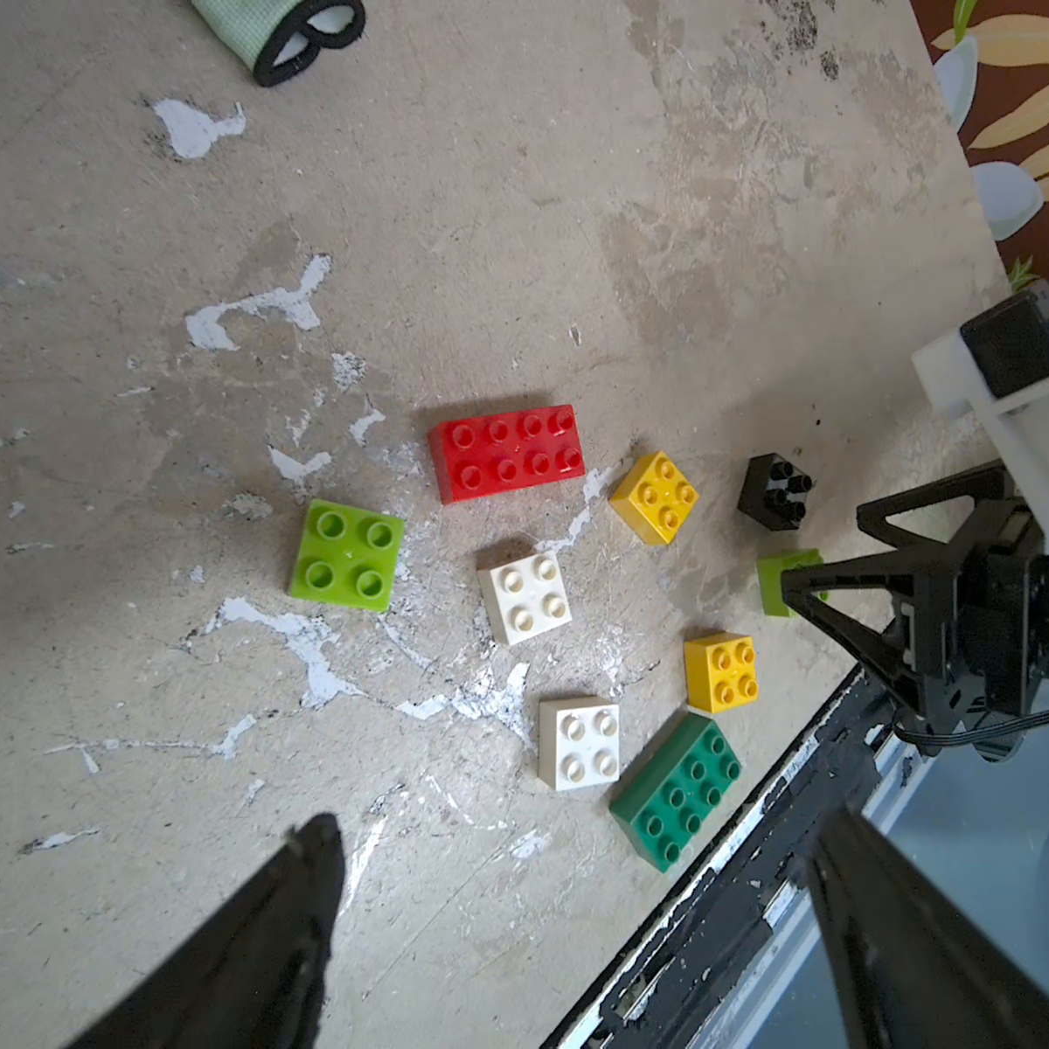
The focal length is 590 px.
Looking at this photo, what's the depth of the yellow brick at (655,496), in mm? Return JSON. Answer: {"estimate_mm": 288}
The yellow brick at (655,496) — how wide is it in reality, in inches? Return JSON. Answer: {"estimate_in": 1.5}
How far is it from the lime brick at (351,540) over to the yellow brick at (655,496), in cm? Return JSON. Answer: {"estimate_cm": 14.3}
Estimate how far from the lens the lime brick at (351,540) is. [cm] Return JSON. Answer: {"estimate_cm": 20.3}
